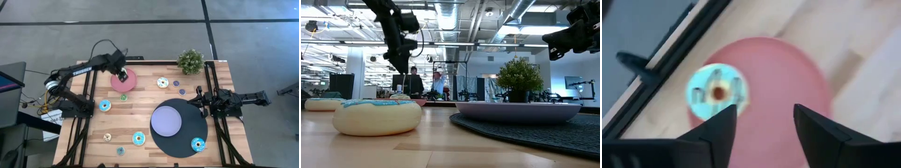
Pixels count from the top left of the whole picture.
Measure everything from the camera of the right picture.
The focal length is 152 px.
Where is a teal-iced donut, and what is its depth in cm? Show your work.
Position in the image: (716, 91)
Endpoints: (686, 95), (747, 85)
Size in pixels = sqrt((747 - 686)^2 + (95 - 85)^2) = 62 px
True size: about 8.1 cm
Distance from the camera = focal length * true size / size in pixels = 152 * 8.1 / 62 = 19.9 cm
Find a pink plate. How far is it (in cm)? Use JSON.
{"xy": [789, 84], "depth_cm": 22.7}
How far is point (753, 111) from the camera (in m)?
0.23
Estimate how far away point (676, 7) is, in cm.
26.4
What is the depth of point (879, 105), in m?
0.22
